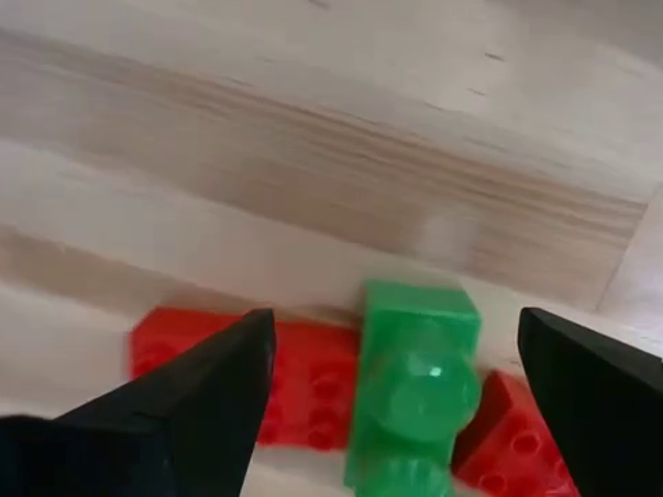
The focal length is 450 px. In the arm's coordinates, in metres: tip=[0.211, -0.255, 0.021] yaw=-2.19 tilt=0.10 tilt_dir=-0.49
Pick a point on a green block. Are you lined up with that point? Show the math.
Green block: pixel (417, 376)
Spot straight below the gripper: (397, 296)
Error right in the image ≈ 0.004 m
Error up in the image ≈ -0.016 m
Image right, in the arm's axes = (cos(yaw), sin(yaw)) = (cos(-2.19), sin(-2.19)) = (-0.580, -0.814)
Image up, in the arm's axes = (-sin(yaw), cos(yaw)) = (0.814, -0.580)
Move = error right × image right + error up × image up = 0.004 × (-0.580, -0.814) + (-0.016) × (0.814, -0.580) = (-0.015, 0.006) m
Target = tip + move = (0.211, -0.255) + (-0.015, 0.006) = (0.196, -0.249) m
Distance to move = √((-0.015)² + 0.006²) = 0.016 m
Lined up (within 0.02 m)? 0.016 < 0.02, so yes
